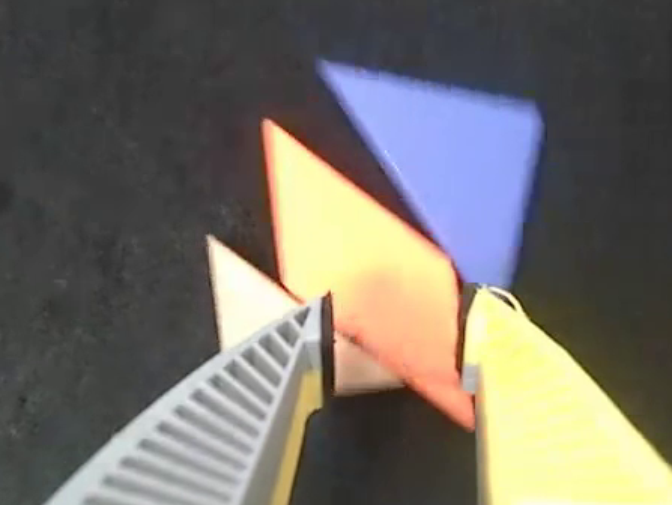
Distance from camera: which is greater, pixel (266,475) or pixel (125,86)? Pixel (125,86)
Looking at this photo, what's the depth of pixel (560,368)? Round it. Write numbers in words. Eleven centimetres
Depth reading at pixel (239,5)? Round it. Write numbers in words. Fifteen centimetres
How far does the camera sit from pixel (238,340)? Round it. Write numbers in words. Fourteen centimetres
Please report the distance between the lens and pixel (313,247). Round it. Write numbers in words. Fourteen centimetres
Camera-to-pixel (522,341) range? Round it. Write numbers in words. Eleven centimetres
What is the true 3D distance from pixel (313,247) to pixel (266,475)? Round it. Write numbers in words. Six centimetres
